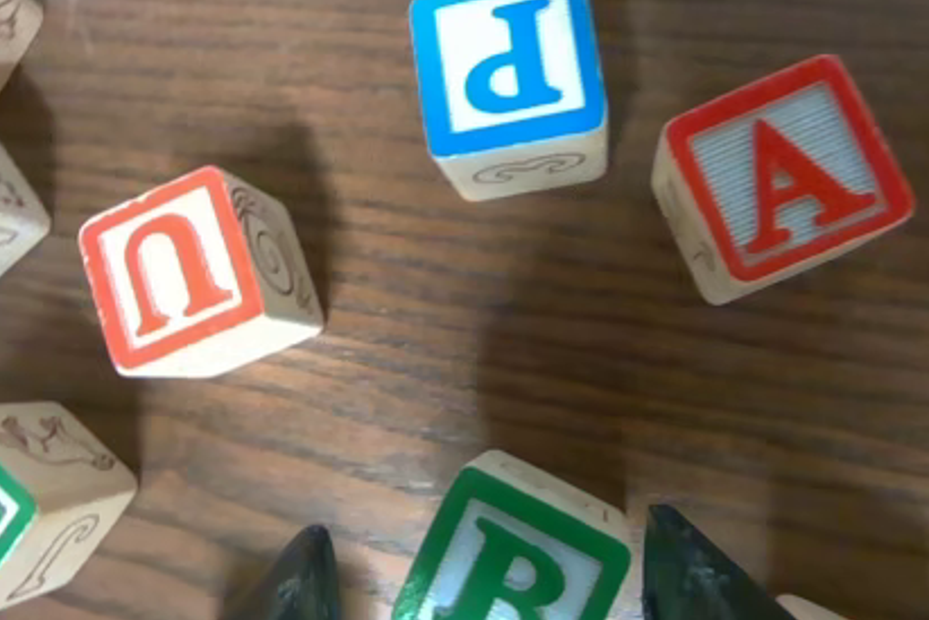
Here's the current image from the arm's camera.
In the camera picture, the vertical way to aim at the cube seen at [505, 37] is up.
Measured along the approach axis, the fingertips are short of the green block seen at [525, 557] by 1.6 centimeters.
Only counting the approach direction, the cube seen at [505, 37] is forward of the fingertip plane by 5.9 centimeters.
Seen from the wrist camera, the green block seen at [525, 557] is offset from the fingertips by 0.9 centimeters right.
